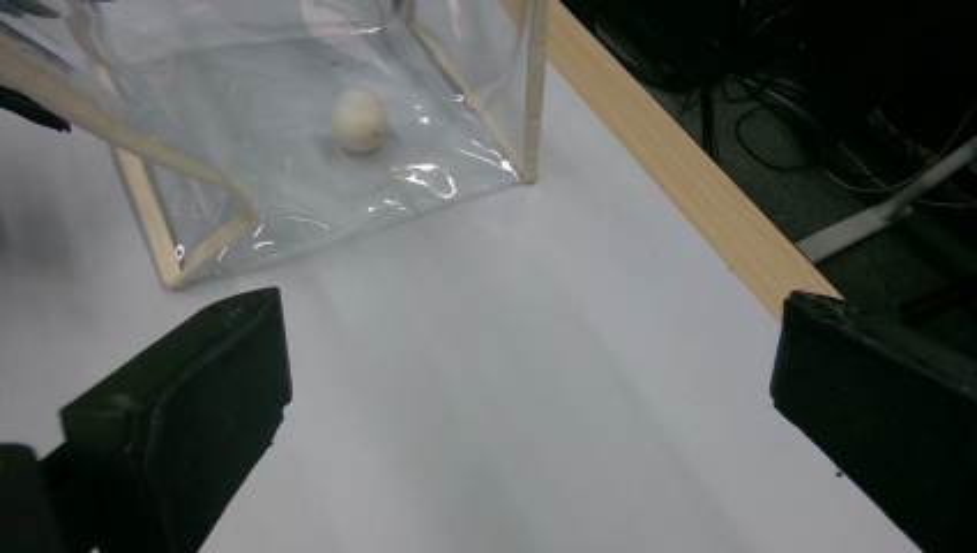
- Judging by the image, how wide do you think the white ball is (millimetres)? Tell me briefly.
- Roughly 37 mm.
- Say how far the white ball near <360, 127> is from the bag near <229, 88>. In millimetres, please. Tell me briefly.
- Straight line: 106 mm.
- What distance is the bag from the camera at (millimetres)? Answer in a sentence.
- Its depth is about 366 mm.
